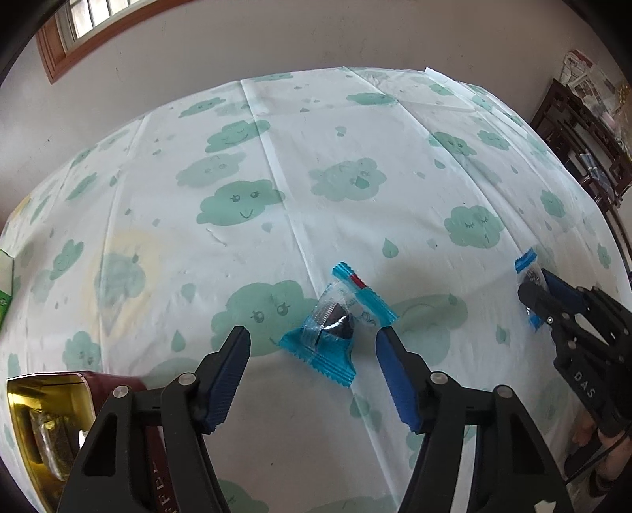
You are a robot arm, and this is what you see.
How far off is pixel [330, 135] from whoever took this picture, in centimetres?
21.2 centimetres
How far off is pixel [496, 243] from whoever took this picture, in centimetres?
16.3 centimetres
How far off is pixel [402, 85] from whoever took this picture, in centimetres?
28.9 centimetres
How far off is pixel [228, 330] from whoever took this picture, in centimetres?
13.5 centimetres
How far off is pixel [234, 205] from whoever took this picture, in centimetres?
17.4 centimetres
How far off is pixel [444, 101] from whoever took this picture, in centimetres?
27.6 centimetres
